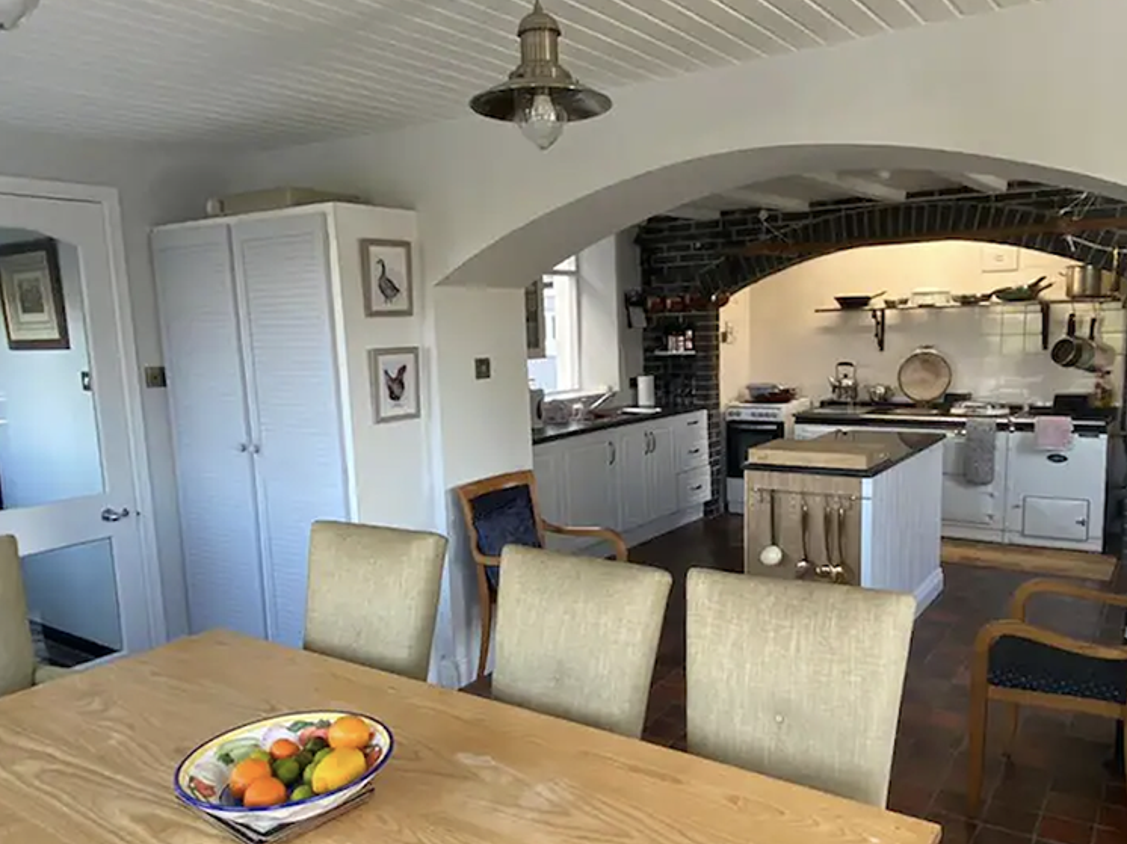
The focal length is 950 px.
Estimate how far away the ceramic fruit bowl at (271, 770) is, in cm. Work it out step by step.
Edges: (194, 810), (384, 723)
Actual size ≈ 32.2 cm
Size in pixels = √((384 - 194)² + (810 - 723)²) = 209 px
Distance from the camera = focal length × actual size / size in pixels = 950 × 32.2 / 209 = 146.4 cm
